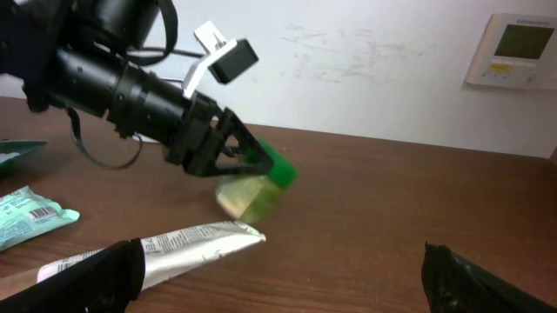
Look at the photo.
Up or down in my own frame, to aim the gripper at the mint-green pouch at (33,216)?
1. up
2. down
2
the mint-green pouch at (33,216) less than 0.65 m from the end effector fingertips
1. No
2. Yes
2
